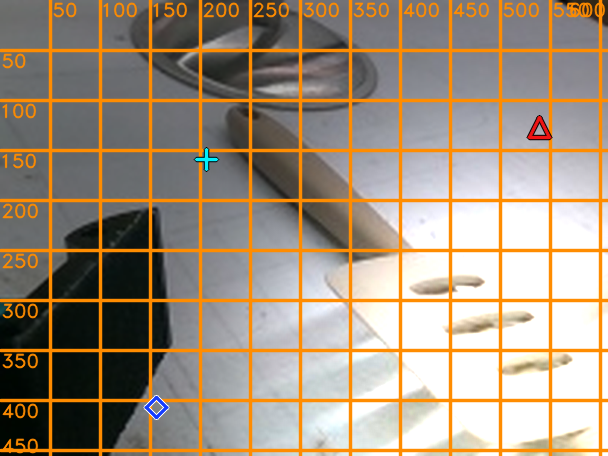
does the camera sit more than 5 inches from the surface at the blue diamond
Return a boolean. true
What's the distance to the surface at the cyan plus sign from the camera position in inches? 11.2
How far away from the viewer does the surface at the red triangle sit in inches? 15.8
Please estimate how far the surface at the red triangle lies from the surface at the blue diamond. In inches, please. 12.4
